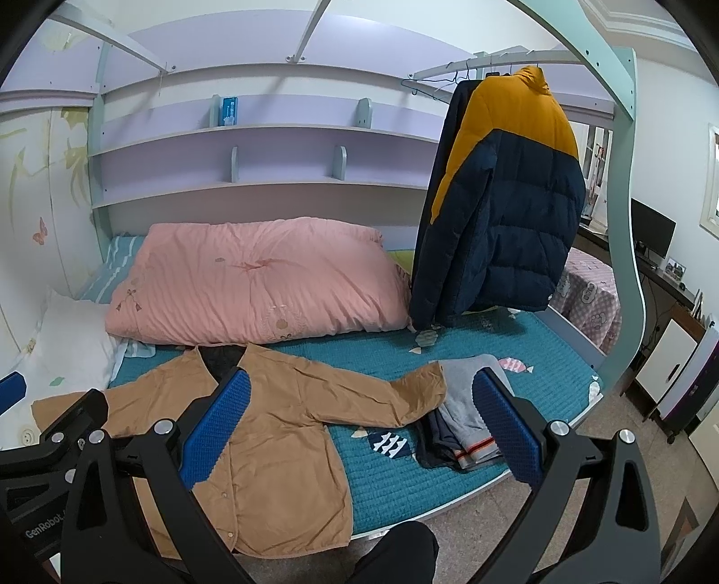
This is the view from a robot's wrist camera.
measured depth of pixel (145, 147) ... 0.77 m
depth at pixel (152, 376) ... 0.58 m
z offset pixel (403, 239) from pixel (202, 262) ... 0.72 m
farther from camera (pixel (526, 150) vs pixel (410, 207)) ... Pixel (410, 207)
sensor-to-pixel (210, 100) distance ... 0.79 m
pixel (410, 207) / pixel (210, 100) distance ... 1.10 m
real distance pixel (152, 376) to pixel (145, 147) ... 0.93 m
